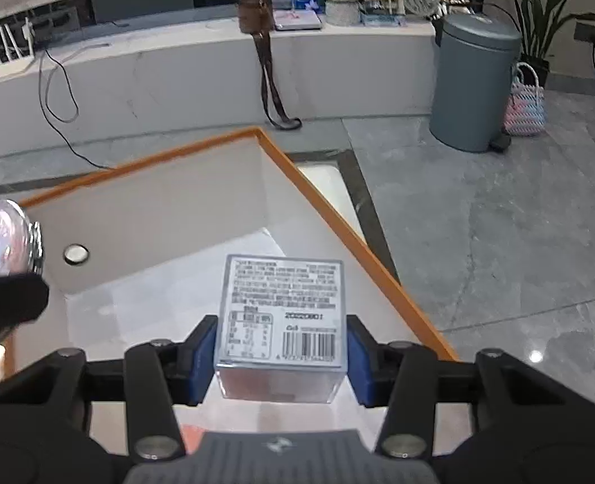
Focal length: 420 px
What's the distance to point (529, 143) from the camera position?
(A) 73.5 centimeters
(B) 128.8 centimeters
B
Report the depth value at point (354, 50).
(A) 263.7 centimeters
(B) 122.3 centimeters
B
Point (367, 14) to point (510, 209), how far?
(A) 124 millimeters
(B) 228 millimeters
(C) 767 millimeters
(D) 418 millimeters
C
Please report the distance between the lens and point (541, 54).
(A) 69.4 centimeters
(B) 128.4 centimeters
B
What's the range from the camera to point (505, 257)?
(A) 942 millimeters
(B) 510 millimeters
A
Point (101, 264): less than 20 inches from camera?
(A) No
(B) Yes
B
